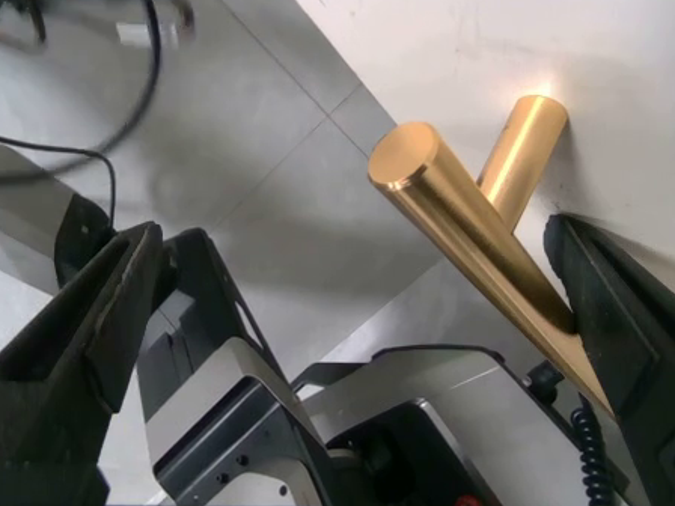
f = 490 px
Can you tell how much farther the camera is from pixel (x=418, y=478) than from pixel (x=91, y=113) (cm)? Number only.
11.9
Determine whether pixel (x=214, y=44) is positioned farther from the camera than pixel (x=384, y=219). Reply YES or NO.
NO
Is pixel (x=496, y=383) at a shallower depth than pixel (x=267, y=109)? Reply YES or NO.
NO
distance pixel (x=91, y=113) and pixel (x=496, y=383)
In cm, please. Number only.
63.4
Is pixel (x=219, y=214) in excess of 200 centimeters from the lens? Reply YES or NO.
NO
